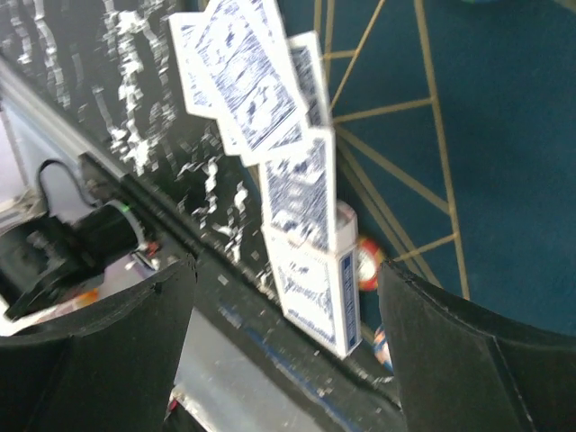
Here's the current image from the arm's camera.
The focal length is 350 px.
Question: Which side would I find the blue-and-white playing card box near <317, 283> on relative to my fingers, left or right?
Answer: Right

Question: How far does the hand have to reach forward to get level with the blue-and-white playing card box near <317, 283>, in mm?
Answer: 36 mm

